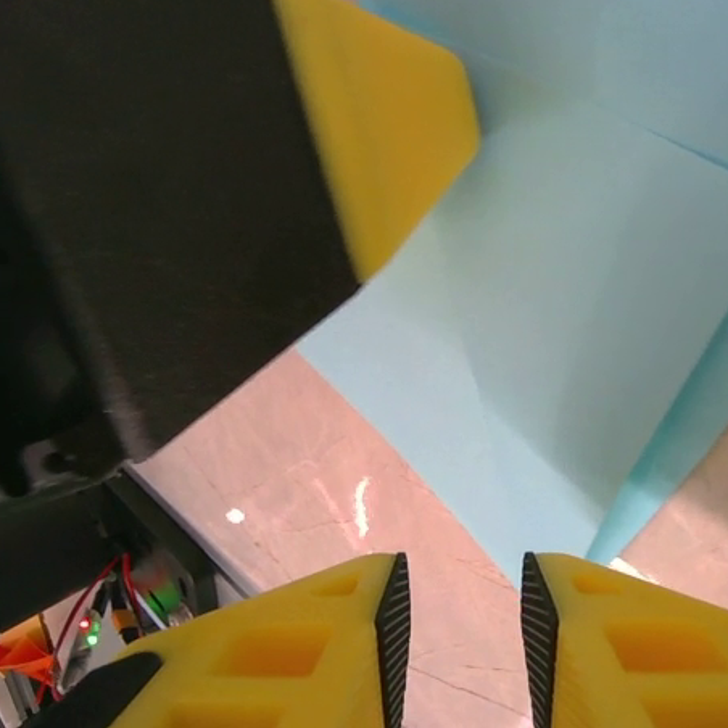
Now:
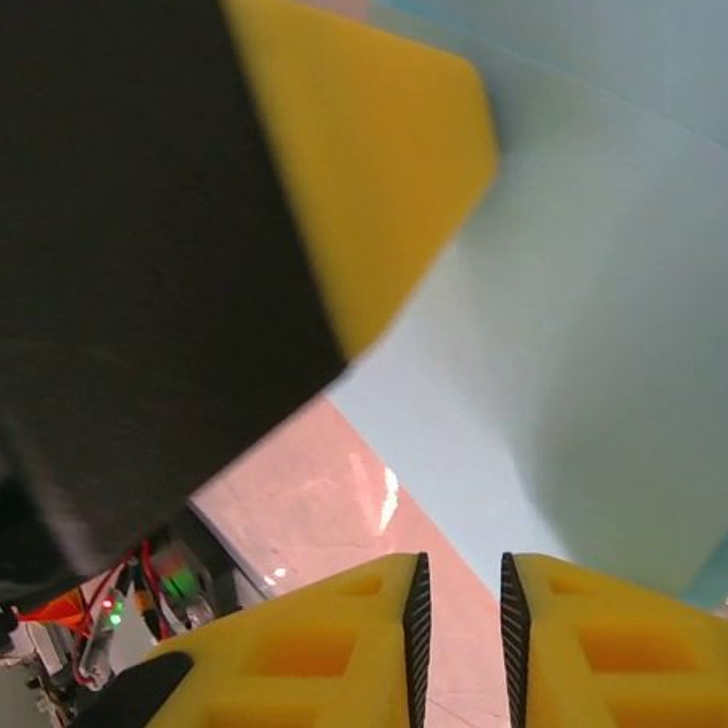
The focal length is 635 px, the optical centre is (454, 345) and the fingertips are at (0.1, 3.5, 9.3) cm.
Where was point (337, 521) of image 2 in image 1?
[320, 503]
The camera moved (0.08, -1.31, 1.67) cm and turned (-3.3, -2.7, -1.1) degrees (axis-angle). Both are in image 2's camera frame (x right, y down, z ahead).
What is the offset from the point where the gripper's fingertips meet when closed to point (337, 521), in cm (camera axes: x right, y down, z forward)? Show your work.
Match in image 1: (320, 503)
Lens distortion: small
With the camera's turn undone = (320, 503) rotated by (3.3, 2.7, 1.1) degrees = (350, 461)
Disparity in y = 461 − 521 = -60 px
Pixels from centre = 461 − 345 = 116 px
Depth = (focal length × move down − pixels from centre × move ahead) / disparity = (635 × (-1.31) − 116 × 1.67) / (-60) = (-831.85 − 193.72) / (-60) = -1025.57 / (-60) = 17.1 cm
Right of the camera = (x − centre x) × depth / focal length = (337 − 454) × 17.1 / 635 = -3.2 cm
Down from the camera = (y − centre y) × depth / focal length = (521 − 345) × 17.1 / 635 = 4.7 cm
From the fingertips = (right, down, depth) − fingertips = (-3.2, 4.7, 17.1) − (0.1, 3.5, 9.3) = (-3.3, 1.2, 7.8) cm
Between the fingers? no
